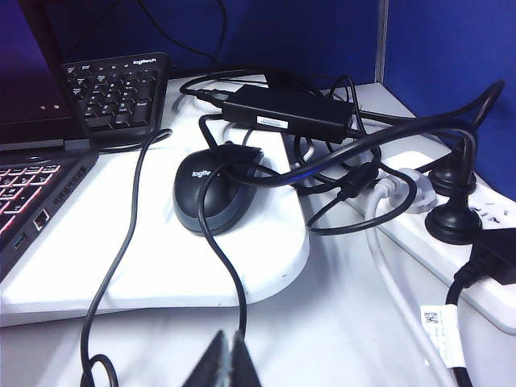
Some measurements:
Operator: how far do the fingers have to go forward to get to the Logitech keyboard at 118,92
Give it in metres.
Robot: about 0.354 metres
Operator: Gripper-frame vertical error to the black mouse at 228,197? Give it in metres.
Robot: 0.050 metres down
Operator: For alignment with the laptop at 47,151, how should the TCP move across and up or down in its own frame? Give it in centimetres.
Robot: 20.1 centimetres to the left, 6.8 centimetres down
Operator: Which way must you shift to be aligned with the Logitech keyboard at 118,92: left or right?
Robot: left
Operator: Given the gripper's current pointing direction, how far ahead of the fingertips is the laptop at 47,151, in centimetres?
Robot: about 25.2 centimetres
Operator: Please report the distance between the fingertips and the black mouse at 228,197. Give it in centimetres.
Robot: about 15.5 centimetres
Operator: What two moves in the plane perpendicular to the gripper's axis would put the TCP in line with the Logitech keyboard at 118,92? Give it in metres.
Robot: 0.163 metres to the left, 0.041 metres down
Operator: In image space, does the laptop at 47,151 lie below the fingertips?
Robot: no
